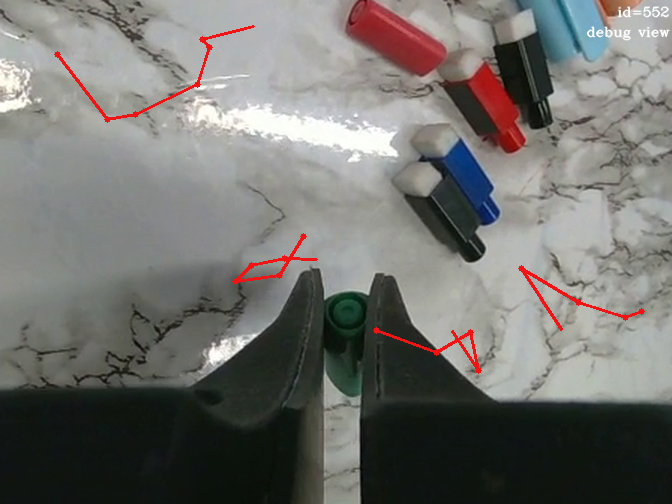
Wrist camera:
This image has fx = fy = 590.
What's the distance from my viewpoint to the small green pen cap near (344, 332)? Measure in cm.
12.8 cm

